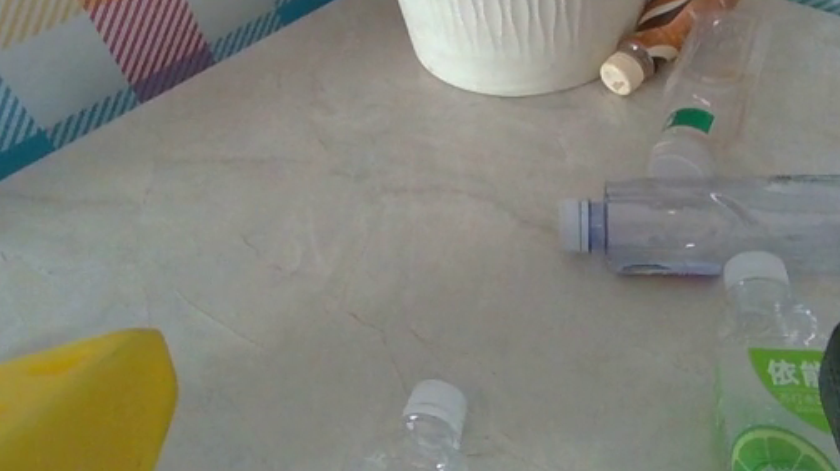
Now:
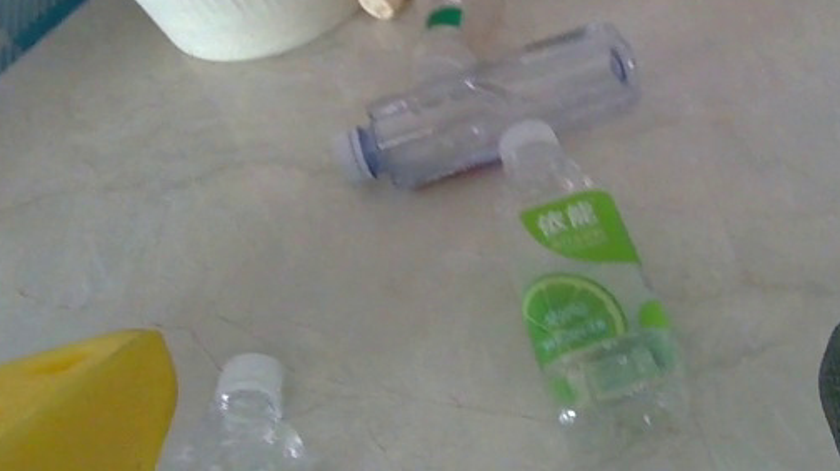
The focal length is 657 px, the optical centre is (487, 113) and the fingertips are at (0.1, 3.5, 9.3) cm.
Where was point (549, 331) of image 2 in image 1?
out of view
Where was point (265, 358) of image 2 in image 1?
[456, 392]
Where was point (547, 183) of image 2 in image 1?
[770, 323]
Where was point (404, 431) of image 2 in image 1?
out of view
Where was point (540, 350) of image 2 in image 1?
out of view
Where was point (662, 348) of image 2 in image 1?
out of view
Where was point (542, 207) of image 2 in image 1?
[773, 351]
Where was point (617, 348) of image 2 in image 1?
out of view
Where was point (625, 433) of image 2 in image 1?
out of view
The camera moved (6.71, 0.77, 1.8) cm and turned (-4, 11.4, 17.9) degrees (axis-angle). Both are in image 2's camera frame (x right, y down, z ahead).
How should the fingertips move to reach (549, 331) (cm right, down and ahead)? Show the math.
Match in image 1: out of view, so can't triangulate
Depth ≈ 26.6 cm
Right of the camera = (x − centre x) × depth / focal length = (549 − 487) × 26.6 / 657 = 2.5 cm
Down from the camera = (y − centre y) × depth / focal length = (331 − 113) × 26.6 / 657 = 8.8 cm
From the fingertips = (right, down, depth) − fingertips = (2.5, 8.8, 26.6) − (0.1, 3.5, 9.3) = (2.4, 5.3, 17.3) cm
Would closing now pinch that exact spot? no
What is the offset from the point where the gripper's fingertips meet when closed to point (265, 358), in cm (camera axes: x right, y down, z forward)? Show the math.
Match in image 1: (456, 392)
Lens distortion: small
With the camera's turn undone = (456, 392) rotated by (4, -11.4, -17.9) degrees = (407, 360)
Shift in x = 407 − 265 = 142 px
Pixels from centre = 407 − 487 = -80 px
Depth = (focal length × move right − pixels from centre × move ahead) / shift = (657 × 6.71 − (-80) × 1.8) / 142 = (4408.47 − (-144)) / 142 = 4552.47 / 142 = 32.1 cm
Right of the camera = (x − centre x) × depth / focal length = (265 − 487) × 32.1 / 657 = -10.8 cm
Down from the camera = (y − centre y) × depth / focal length = (358 − 113) × 32.1 / 657 = 12.0 cm
From the fingertips = (right, down, depth) − fingertips = (-10.8, 12.0, 32.1) − (0.1, 3.5, 9.3) = (-10.9, 8.5, 22.8) cm
Would closing now pinch that exact spot? no
